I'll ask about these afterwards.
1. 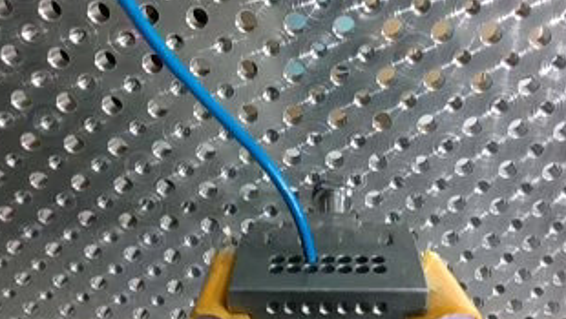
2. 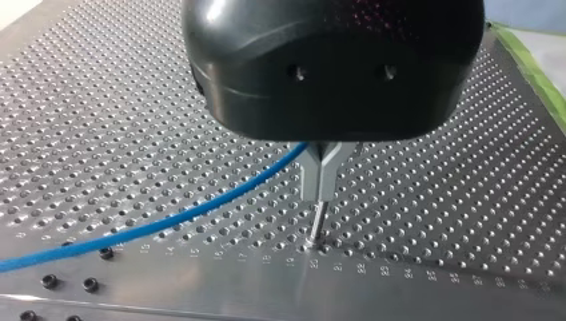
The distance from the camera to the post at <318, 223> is 33.9 cm.
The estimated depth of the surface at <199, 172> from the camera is 40.9 cm.
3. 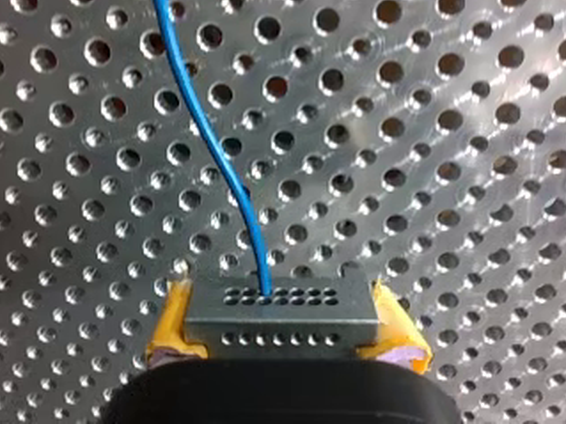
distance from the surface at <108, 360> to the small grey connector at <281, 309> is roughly 16.7 cm
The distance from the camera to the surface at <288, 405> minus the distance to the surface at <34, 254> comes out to -15.0 cm.
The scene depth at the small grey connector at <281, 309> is 11.6 cm.
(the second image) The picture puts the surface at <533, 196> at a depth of 43.6 cm.
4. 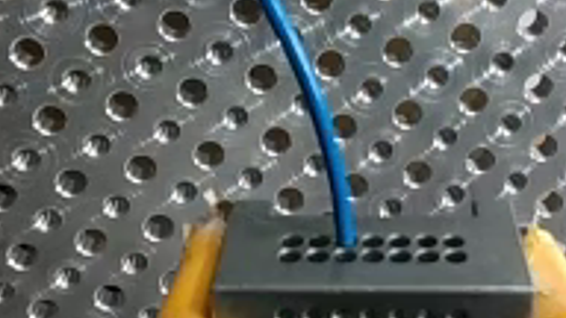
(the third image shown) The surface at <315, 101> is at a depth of 19.3 cm.
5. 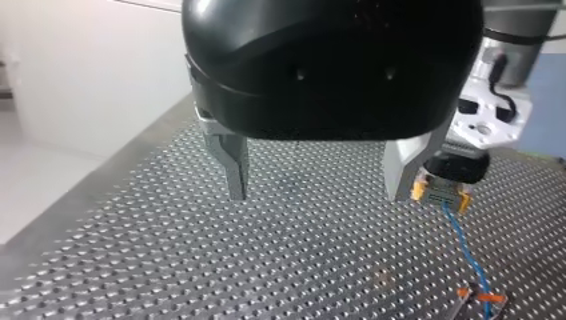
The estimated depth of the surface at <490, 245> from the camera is 57.3 cm.
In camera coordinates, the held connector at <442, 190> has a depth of 49.6 cm.
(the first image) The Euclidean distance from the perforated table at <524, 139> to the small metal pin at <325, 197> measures 9.4 cm.
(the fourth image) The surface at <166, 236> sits 27.4 cm from the camera.
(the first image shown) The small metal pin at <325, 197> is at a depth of 25.6 cm.
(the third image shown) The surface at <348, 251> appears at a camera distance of 22.0 cm.
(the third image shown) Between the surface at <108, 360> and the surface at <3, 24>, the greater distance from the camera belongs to the surface at <108, 360>.
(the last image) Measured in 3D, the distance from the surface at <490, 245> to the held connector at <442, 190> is 14.8 cm.
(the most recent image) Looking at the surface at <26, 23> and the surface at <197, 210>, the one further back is the surface at <26, 23>.
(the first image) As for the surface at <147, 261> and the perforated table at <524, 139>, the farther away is the surface at <147, 261>.
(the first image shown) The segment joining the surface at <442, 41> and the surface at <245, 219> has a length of 12.5 cm.
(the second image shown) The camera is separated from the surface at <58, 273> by 30.8 cm.
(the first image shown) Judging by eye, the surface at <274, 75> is 24.0 cm from the camera.
